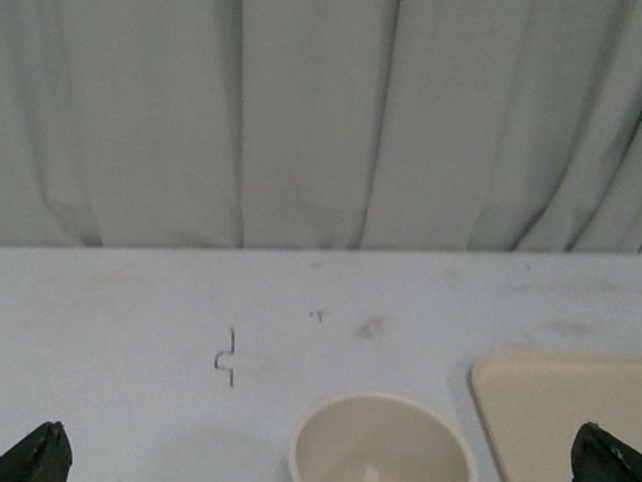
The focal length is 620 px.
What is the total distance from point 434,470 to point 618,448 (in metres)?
0.261

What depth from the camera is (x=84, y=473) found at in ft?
1.233

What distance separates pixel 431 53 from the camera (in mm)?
503

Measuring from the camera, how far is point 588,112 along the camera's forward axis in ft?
1.806

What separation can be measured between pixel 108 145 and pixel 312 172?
181 millimetres

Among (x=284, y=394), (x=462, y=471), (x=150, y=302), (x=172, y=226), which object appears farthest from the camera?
(x=172, y=226)

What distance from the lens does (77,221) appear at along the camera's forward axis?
0.592m

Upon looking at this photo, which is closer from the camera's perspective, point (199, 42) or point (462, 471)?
point (462, 471)

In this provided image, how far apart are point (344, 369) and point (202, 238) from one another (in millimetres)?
213

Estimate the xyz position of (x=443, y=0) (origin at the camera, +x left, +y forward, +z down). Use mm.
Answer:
(-88, 480, -175)

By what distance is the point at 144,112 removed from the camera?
1.686 ft

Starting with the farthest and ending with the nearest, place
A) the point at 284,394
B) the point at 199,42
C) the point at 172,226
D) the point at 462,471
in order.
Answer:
the point at 172,226 > the point at 199,42 > the point at 284,394 > the point at 462,471

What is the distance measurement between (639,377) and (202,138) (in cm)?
40.4

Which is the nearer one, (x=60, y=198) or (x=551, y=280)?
(x=60, y=198)

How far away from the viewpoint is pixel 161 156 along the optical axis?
543 mm

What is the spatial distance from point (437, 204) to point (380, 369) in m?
0.186

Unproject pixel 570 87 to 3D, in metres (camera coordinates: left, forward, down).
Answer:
(-0.203, 0.544, -0.125)

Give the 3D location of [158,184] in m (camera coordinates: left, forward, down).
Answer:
(0.151, 0.562, -0.052)

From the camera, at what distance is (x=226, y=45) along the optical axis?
49.2cm

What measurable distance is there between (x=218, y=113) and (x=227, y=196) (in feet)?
0.283

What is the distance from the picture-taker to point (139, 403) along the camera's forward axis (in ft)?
1.429

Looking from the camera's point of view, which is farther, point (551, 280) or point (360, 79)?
point (551, 280)

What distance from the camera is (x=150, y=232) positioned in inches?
23.71
